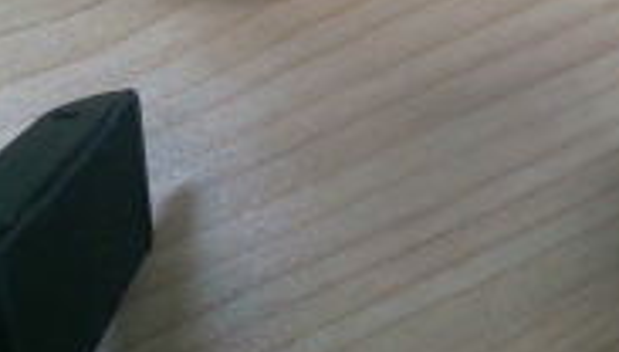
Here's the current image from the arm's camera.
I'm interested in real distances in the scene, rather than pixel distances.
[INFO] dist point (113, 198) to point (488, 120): 2 in
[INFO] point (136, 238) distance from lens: 4 in
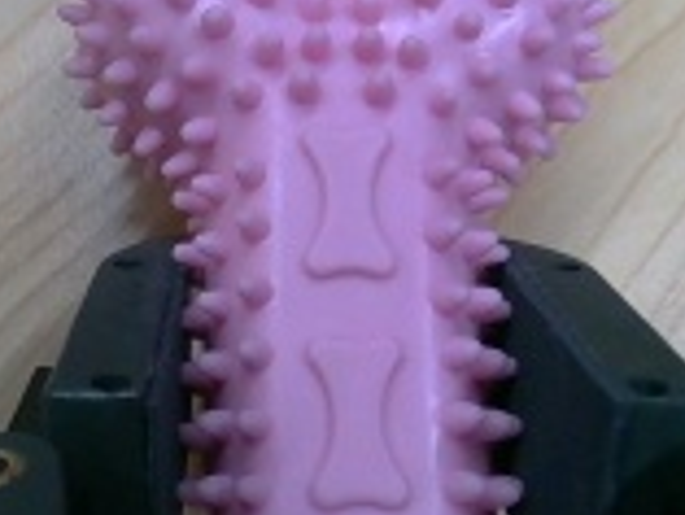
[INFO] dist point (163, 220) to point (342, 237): 2 in
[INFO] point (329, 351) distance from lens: 3 in
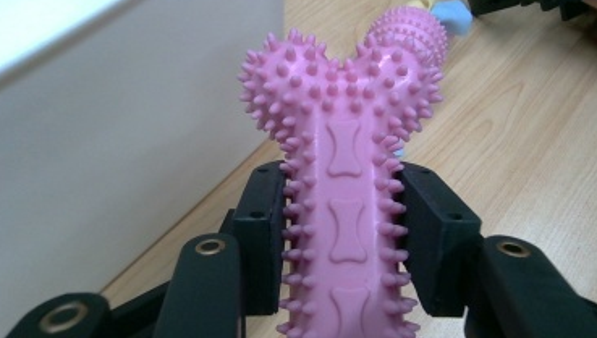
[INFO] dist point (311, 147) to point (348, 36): 9 in
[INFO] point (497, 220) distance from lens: 9 in
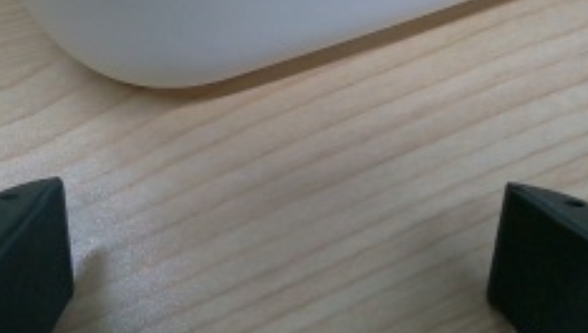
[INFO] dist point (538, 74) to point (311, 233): 3 in
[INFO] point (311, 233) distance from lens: 4 in
